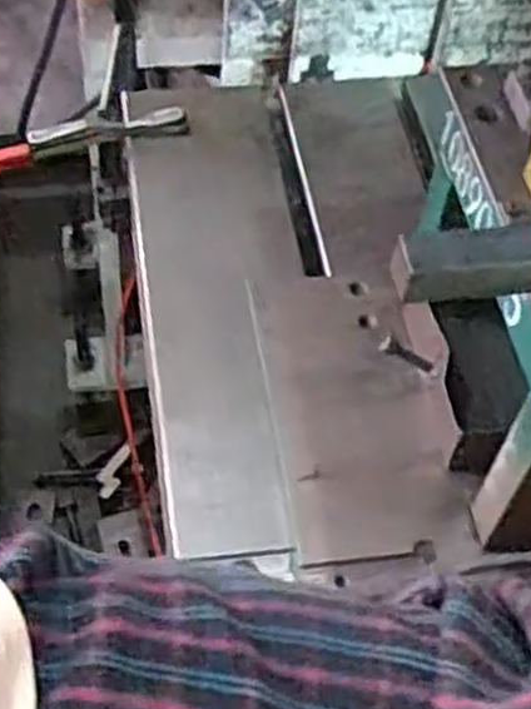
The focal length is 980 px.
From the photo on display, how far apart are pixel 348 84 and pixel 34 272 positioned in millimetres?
950

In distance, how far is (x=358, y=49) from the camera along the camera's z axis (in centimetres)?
116.9

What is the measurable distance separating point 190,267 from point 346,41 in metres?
0.342

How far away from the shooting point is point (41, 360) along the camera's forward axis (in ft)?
6.327

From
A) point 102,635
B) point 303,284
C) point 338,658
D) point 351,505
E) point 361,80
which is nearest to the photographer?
point 102,635

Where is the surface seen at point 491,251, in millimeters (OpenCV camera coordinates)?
(128, -59, 567)

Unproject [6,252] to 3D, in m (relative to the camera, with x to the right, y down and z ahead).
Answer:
(-0.506, -0.200, 1.904)

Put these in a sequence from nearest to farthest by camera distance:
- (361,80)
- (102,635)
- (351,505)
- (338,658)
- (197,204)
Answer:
(102,635), (338,658), (351,505), (197,204), (361,80)

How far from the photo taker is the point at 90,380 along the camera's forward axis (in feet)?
5.896

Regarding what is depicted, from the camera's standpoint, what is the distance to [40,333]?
1.934 m

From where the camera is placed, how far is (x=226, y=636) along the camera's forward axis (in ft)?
0.986

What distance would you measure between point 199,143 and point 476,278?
1.772ft

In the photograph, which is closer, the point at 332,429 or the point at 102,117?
the point at 332,429

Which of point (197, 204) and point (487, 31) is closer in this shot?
point (197, 204)

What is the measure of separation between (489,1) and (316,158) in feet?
0.931

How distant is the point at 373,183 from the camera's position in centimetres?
106.6

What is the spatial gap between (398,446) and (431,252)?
288 millimetres

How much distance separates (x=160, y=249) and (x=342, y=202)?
0.658 feet

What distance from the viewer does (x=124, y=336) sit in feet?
5.956

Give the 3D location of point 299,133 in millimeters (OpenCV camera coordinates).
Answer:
(38, -248, 1114)

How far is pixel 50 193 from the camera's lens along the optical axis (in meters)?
2.310

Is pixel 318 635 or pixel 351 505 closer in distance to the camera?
pixel 318 635

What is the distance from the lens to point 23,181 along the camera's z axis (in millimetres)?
2297
